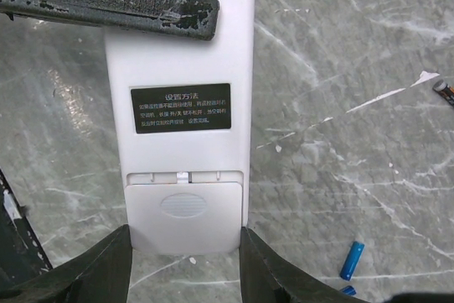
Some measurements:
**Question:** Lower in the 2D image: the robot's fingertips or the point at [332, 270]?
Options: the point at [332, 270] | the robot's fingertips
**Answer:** the point at [332, 270]

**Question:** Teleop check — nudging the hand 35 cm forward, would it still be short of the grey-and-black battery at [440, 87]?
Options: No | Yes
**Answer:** No

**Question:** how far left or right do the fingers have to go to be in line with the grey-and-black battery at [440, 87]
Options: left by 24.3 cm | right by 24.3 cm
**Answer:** right by 24.3 cm

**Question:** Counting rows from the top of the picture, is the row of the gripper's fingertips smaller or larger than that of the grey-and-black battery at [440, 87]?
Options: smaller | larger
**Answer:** larger

